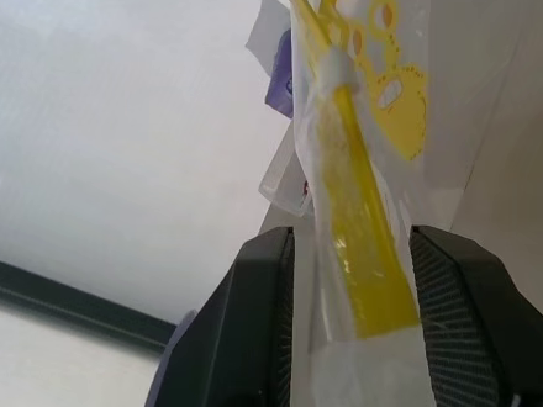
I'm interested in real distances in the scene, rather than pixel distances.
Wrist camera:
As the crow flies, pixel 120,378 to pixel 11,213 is 31.5 centimeters.
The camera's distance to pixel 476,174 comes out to 24.4 centimeters.
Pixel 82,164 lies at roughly 80.2 centimeters from the camera.
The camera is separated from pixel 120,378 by 80.3 centimeters.
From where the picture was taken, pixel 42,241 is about 81.5 centimeters away.
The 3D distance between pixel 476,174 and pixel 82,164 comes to 69.3 centimeters.
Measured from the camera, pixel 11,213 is 80.1 centimeters away.
